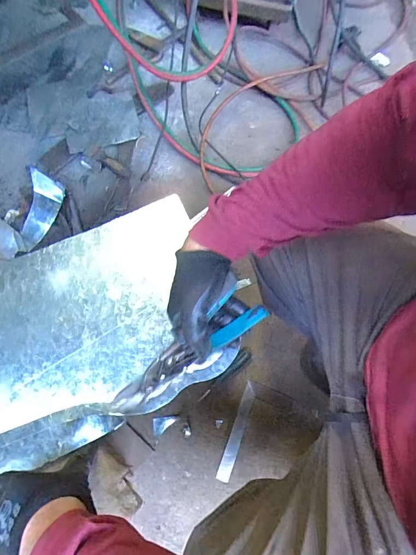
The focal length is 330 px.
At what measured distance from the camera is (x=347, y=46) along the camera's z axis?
119.4cm

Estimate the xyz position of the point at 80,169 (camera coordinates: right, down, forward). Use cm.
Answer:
(-35.9, -30.5, 91.9)

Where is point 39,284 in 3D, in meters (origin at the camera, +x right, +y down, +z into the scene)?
(-0.262, 0.011, 0.508)

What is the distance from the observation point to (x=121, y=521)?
0.297 m

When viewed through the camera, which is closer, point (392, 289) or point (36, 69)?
point (392, 289)

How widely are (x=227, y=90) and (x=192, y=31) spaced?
0.239 meters

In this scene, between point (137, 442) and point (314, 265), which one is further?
point (137, 442)

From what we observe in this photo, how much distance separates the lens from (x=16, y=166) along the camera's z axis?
0.913 metres

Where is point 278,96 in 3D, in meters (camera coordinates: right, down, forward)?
(0.228, -0.581, 1.048)

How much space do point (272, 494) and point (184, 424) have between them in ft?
1.037

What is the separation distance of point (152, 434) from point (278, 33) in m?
1.300

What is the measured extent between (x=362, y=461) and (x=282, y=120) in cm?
98.5

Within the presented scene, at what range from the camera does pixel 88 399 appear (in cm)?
45.7

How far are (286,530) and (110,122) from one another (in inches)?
38.97

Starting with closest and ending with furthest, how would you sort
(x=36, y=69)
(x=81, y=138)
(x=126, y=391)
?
(x=126, y=391) → (x=81, y=138) → (x=36, y=69)

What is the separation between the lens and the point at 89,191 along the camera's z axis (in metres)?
0.906

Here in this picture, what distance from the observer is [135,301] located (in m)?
0.502

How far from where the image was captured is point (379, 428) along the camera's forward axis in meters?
0.356

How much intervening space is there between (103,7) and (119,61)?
1.415 feet

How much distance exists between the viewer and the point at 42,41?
107.6cm

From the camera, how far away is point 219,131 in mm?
970

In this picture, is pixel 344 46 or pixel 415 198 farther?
pixel 344 46

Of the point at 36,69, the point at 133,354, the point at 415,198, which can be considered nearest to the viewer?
the point at 415,198
